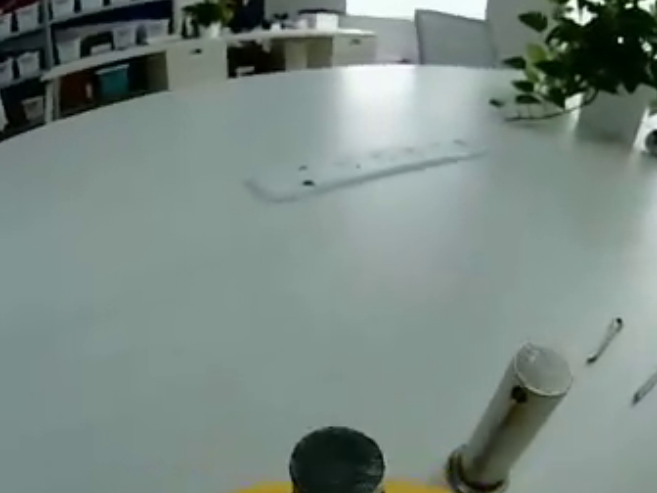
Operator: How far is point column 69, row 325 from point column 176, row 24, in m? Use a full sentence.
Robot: distance from point column 69, row 325 to point column 176, row 24 is roughly 5.07 metres
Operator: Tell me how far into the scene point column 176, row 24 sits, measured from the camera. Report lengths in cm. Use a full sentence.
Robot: Looking through the camera, point column 176, row 24 is about 417 centimetres away.
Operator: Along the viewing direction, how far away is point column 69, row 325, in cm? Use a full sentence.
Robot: Point column 69, row 325 has a depth from the camera of 20 centimetres.
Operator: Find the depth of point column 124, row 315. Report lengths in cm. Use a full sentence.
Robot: Point column 124, row 315 is at a depth of 21 centimetres.
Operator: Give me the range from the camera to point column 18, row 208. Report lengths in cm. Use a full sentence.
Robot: Looking through the camera, point column 18, row 208 is about 34 centimetres away.
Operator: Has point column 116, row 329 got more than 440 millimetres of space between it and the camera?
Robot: no
